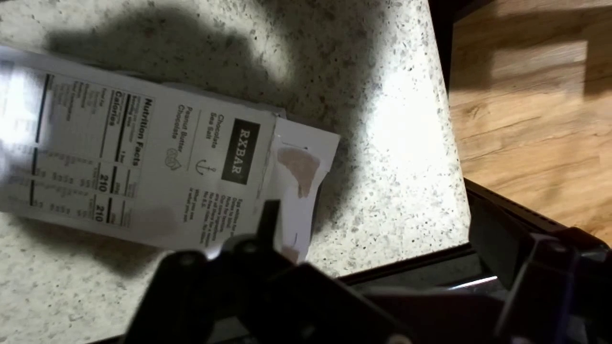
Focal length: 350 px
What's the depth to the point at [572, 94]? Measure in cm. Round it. about 115 cm
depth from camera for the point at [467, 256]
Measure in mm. about 327 mm
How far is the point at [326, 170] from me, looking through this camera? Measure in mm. about 275 mm
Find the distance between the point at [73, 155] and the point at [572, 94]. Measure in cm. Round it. about 139 cm
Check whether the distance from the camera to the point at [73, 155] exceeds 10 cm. yes
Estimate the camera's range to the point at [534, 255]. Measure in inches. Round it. about 4 in
